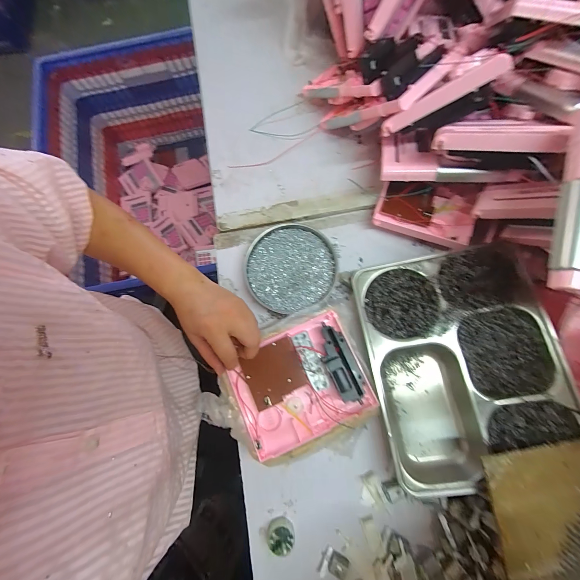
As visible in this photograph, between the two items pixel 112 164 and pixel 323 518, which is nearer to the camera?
pixel 323 518

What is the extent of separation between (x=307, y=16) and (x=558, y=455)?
720mm

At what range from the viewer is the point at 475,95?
0.955ft

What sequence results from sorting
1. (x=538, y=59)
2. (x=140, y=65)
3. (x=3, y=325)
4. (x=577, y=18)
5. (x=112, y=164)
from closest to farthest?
(x=3, y=325)
(x=577, y=18)
(x=538, y=59)
(x=140, y=65)
(x=112, y=164)

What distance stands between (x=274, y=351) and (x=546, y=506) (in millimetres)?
329

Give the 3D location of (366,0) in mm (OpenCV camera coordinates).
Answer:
(109, -413, 377)

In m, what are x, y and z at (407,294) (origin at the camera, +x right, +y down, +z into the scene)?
(0.160, 0.006, 0.362)

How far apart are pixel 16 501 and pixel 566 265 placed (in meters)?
0.444

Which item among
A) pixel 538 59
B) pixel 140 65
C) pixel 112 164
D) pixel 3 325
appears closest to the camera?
pixel 3 325

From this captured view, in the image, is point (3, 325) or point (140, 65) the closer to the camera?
point (3, 325)

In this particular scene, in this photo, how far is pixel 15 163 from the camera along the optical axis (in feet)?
0.893

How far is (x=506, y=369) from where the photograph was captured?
32.8 centimetres

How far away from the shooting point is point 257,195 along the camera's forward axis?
0.433m

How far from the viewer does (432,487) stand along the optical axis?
12.05 inches

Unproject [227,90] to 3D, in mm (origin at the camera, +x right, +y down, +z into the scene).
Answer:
(-120, -380, 503)

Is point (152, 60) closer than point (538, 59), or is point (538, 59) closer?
point (538, 59)

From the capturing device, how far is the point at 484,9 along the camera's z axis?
384 mm

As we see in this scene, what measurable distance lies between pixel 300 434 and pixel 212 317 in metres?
0.184

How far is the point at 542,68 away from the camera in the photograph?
0.304 metres

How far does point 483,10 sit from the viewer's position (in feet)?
1.267

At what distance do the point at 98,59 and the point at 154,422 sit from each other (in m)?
1.215

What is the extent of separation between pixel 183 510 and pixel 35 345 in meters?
0.267

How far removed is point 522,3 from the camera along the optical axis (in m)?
0.277
